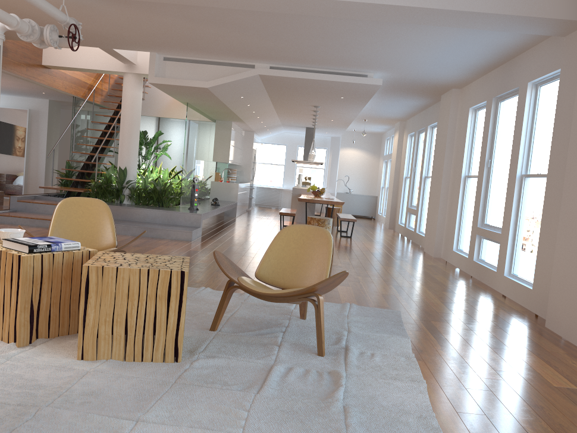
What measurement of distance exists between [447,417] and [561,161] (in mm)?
3200

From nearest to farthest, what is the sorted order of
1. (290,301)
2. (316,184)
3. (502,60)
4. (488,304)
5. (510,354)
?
1. (290,301)
2. (510,354)
3. (488,304)
4. (502,60)
5. (316,184)

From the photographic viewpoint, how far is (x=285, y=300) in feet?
11.0

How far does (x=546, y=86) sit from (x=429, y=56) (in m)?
1.48

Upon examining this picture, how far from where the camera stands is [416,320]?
14.3 ft

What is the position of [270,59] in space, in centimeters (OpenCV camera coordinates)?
(-26, -222, 745)

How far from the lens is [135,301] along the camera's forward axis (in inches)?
112

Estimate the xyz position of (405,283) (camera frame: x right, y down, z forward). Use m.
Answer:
(1.34, 0.76, 5.99)

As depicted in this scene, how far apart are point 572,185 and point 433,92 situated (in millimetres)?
4887

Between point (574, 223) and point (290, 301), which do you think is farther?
point (574, 223)

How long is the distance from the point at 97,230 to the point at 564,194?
157 inches

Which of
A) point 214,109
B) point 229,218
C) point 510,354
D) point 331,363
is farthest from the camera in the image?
point 229,218

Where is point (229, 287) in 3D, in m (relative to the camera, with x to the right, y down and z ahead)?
(-0.40, 0.48, 3.54)

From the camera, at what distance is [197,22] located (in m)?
5.92

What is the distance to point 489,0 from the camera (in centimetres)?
449

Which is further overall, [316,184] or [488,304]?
[316,184]

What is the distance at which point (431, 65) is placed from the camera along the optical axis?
272 inches

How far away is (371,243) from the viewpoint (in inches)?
383

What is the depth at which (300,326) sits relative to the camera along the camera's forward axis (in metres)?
3.81

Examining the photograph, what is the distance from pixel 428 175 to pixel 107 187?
6.04 meters

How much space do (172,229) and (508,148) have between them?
472 cm

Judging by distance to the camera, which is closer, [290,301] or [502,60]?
[290,301]

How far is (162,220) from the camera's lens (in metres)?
8.42
